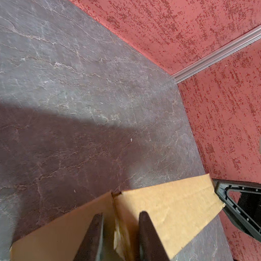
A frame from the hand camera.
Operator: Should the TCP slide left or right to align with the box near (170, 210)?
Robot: Right for the box near (170, 210).
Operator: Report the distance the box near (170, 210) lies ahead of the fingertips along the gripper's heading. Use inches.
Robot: 1.0 in or so.
